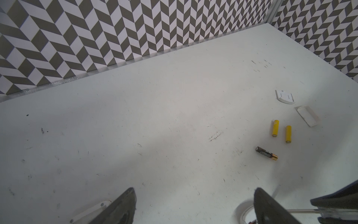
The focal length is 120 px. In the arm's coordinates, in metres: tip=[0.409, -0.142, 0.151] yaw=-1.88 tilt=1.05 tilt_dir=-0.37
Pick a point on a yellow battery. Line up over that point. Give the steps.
Yellow battery: at (275, 128)
Going straight down, the gripper lands at: (183, 204)
Gap right in the picture ≈ 0.212 m
Gap up in the picture ≈ 0.144 m
Picture right, in the arm's axes = (cos(yaw), sin(yaw)) = (cos(-1.88), sin(-1.88)) = (-0.304, -0.953)
Picture up, in the arm's axes = (-sin(yaw), cos(yaw)) = (0.953, -0.304)
Move = gap right × picture right + gap up × picture up = 0.212 × (-0.304, -0.953) + 0.144 × (0.953, -0.304) = (0.073, -0.246) m
Target = tip + move = (0.409, -0.142) + (0.073, -0.246) = (0.482, -0.388) m
Length of the move = √(0.073² + (-0.246)²) = 0.257 m
Lined up before moving (within 0.02 m)? 0.257 ≥ 0.02, so no
